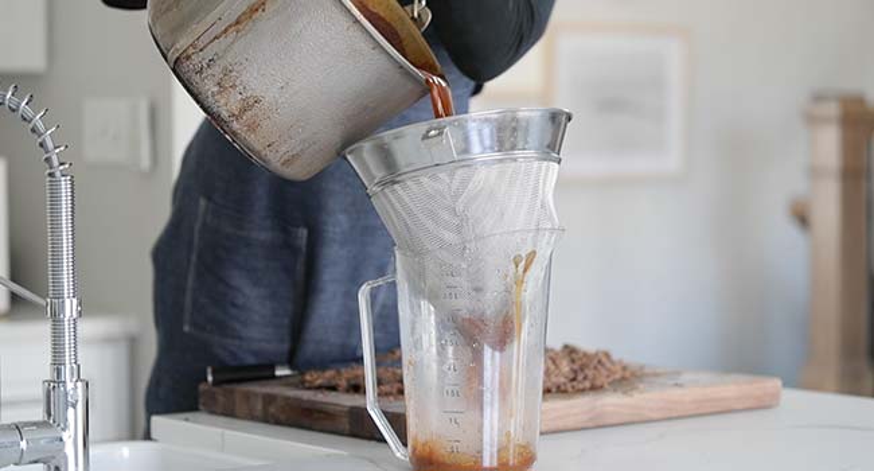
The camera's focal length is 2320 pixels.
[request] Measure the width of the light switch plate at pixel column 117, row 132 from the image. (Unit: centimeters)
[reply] I'd put it at 12.7 centimeters.
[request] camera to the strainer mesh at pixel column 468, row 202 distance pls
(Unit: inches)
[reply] I'd say 81.4 inches.
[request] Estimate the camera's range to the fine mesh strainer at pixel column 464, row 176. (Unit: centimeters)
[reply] About 206.1 centimeters.
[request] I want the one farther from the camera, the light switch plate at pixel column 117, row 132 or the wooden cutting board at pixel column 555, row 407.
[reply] The light switch plate, it's more distant.
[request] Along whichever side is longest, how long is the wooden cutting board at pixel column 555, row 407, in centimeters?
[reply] My estimate is 61.6 centimeters.
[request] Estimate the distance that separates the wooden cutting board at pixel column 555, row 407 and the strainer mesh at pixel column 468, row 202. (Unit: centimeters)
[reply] Looks like 38.1 centimeters.
